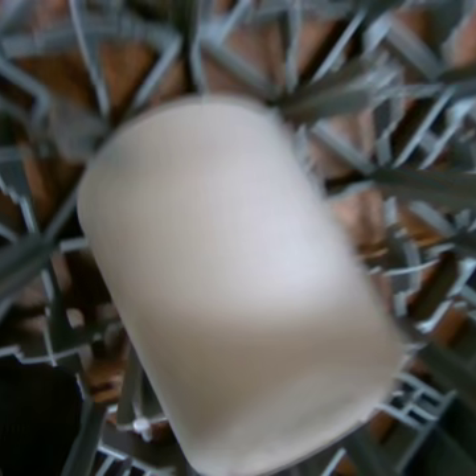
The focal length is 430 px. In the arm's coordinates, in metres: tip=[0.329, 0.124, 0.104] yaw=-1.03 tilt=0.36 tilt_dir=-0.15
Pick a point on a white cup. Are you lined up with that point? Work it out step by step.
White cup: pixel (263, 331)
Where the gripper would land: (282, 391)
Offset right in the picture: about -0.002 m
Offset up in the picture: about 0.012 m
Picture right, in the arm's axes = (cos(yaw), sin(yaw)) = (cos(-1.03), sin(-1.03)) = (0.515, -0.857)
Picture up, in the arm's axes = (-sin(yaw), cos(yaw)) = (0.857, 0.515)
Move = offset right * picture right + offset up * picture up = -0.002 * (0.515, -0.857) + 0.012 * (0.857, 0.515) = (0.009, 0.008) m
Goal = tip + move = (0.329, 0.124) + (0.009, 0.008) = (0.338, 0.132) m
Distance to move = sqrt(0.009^2 + 0.008^2) = 0.012 m
Lined up (within 0.02 m)? 0.012 < 0.02, so yes
